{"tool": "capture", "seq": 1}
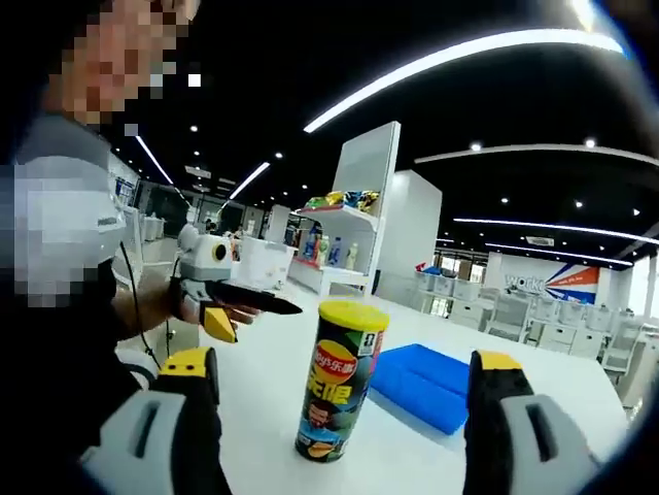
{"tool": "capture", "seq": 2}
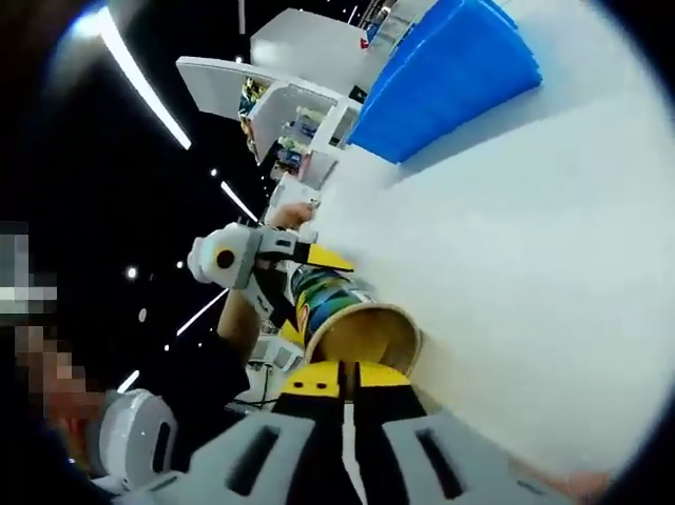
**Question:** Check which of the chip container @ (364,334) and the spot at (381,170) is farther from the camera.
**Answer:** the spot at (381,170)

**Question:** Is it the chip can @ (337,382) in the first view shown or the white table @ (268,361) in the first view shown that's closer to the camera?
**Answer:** the chip can

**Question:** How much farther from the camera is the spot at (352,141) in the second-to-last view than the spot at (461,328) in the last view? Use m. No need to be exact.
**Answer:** 1.8 m

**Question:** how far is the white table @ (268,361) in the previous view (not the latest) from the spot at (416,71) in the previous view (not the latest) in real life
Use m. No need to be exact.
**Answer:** around 2.1 m

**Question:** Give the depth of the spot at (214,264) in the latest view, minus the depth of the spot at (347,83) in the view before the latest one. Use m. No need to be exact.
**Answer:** -1.8 m

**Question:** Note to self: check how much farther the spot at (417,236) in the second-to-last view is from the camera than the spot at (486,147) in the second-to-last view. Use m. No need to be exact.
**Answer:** around 1.2 m

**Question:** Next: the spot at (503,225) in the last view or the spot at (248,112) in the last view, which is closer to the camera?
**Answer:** the spot at (503,225) in the last view

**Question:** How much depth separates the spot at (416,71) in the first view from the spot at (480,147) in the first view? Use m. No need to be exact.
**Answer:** around 0.8 m

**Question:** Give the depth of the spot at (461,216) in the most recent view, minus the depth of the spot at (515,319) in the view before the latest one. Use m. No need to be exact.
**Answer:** -1.5 m

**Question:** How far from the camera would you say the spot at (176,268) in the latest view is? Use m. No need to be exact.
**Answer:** around 3.6 m

